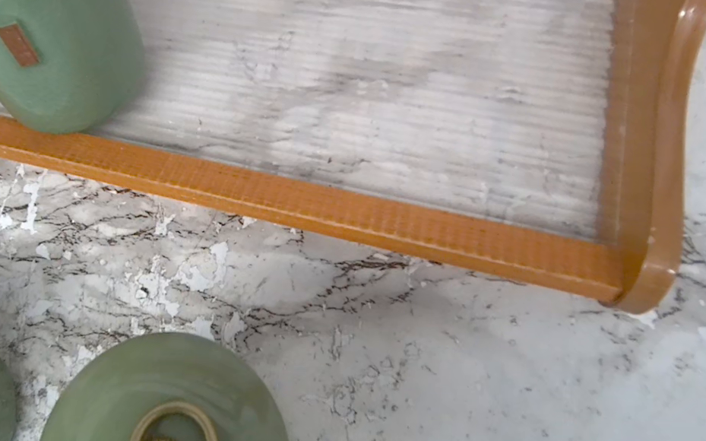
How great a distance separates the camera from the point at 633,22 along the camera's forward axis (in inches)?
10.89

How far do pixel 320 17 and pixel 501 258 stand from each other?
0.157 m

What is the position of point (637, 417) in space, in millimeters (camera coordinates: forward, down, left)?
(225, 72, -106)

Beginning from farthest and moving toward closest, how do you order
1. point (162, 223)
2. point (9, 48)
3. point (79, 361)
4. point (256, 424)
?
1. point (162, 223)
2. point (79, 361)
3. point (9, 48)
4. point (256, 424)

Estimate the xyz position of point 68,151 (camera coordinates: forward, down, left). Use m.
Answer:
(0.224, -0.031, 0.137)

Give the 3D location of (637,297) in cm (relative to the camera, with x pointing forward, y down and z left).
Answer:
(21.3, 2.7, -9.9)

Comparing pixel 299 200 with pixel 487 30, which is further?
pixel 487 30

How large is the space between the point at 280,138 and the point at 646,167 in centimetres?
15.0

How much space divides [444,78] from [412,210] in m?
0.083

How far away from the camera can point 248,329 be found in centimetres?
22.4

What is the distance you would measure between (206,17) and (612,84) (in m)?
0.206

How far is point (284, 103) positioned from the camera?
0.266 m

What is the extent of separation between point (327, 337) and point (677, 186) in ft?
0.456

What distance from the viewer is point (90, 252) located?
231 millimetres

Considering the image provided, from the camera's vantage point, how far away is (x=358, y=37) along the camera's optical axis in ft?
0.933

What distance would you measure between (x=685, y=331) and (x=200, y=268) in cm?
20.3

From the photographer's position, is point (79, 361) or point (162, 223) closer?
point (79, 361)

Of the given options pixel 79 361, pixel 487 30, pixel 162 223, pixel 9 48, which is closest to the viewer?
pixel 9 48

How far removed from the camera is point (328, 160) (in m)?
0.256

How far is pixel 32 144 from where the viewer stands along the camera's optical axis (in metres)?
0.224

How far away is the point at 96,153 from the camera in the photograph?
8.90 inches

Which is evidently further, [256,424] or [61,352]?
[61,352]

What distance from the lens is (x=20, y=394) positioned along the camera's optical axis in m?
0.204
